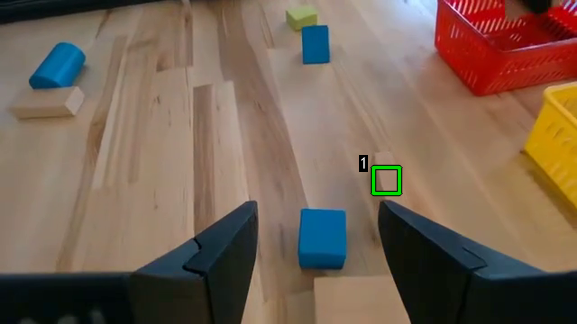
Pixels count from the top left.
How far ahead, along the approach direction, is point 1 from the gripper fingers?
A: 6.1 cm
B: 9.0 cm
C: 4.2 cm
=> B
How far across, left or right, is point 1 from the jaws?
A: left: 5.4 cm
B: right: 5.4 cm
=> B
